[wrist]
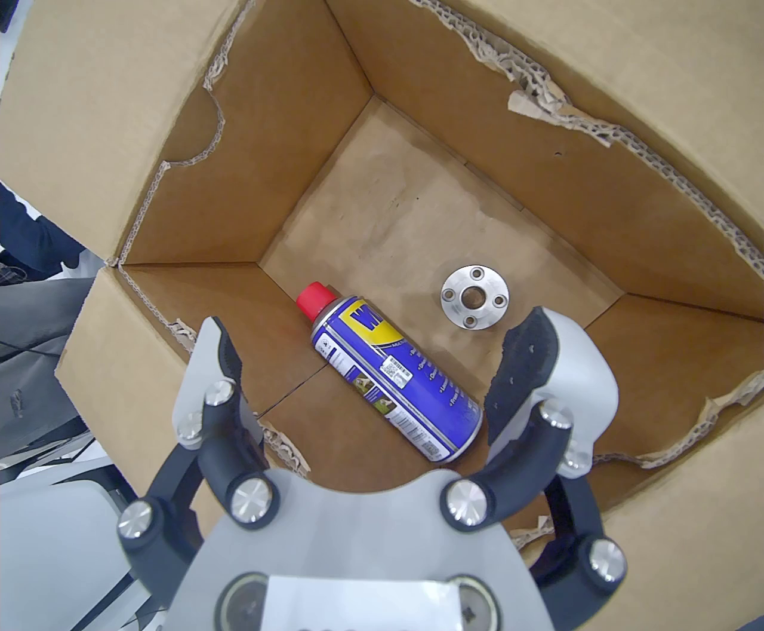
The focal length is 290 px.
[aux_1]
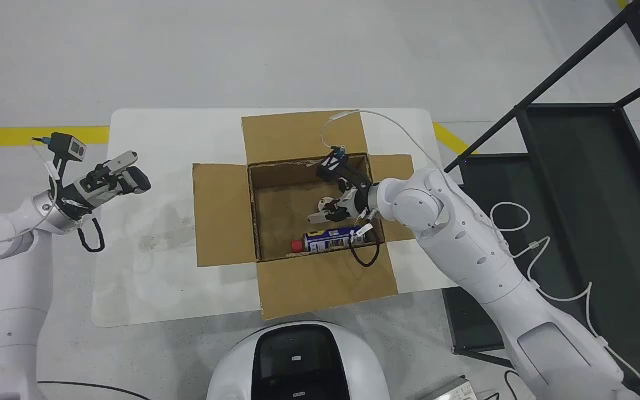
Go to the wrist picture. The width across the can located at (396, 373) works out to 0.063 metres.
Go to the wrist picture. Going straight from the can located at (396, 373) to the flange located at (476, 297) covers 0.097 metres.
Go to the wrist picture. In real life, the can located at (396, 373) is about 0.198 metres long.
